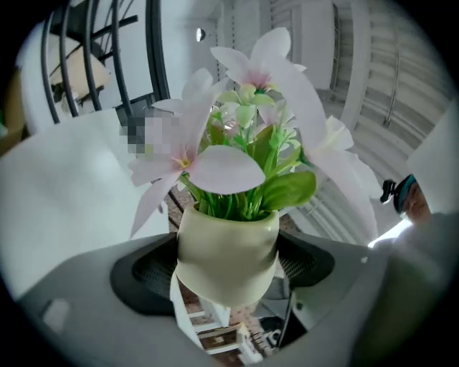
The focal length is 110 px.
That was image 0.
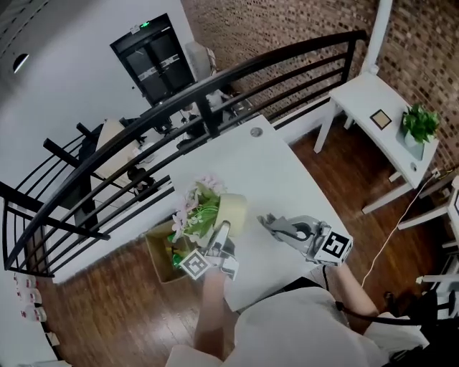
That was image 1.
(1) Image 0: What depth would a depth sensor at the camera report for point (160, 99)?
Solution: ~17.1 inches
